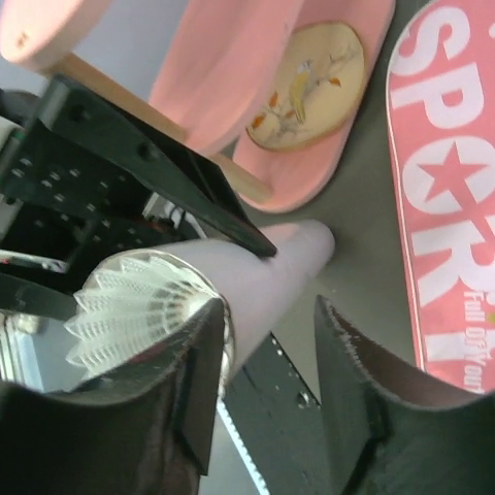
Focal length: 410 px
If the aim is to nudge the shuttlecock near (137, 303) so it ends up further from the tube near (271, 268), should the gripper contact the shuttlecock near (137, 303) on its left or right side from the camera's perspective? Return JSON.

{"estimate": "right"}

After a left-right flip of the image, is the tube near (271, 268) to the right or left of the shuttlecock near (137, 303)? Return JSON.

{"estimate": "left"}

